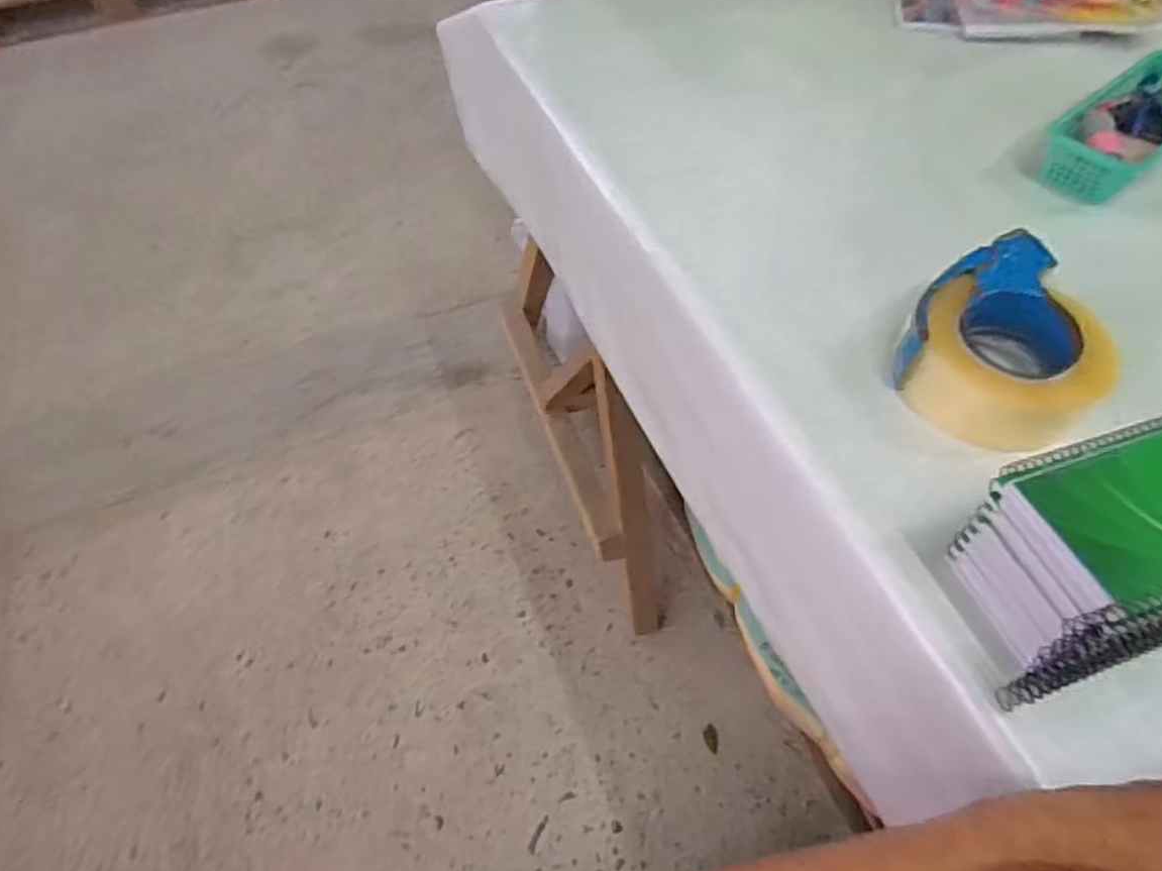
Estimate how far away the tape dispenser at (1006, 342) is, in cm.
55.2
